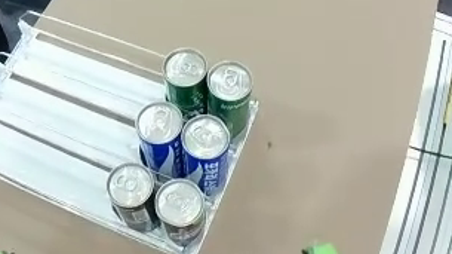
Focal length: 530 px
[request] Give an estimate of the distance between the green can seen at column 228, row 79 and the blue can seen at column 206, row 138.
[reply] 7.7 cm
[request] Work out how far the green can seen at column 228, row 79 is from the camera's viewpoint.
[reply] 59.8 cm
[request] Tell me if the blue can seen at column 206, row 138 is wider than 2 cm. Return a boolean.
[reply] true
